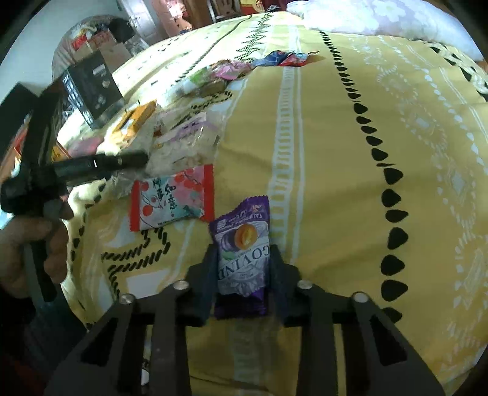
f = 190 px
[request] need width of the purple snack packet
(in millimetres) A rough figure will do.
[reply] 31 millimetres
[request] distance camera the purple snack packet
(in millimetres) A rough figure will do.
[reply] 115 millimetres
[request] Range to the bedspread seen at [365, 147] in millimetres? A rough figure will do.
[reply] 139 millimetres
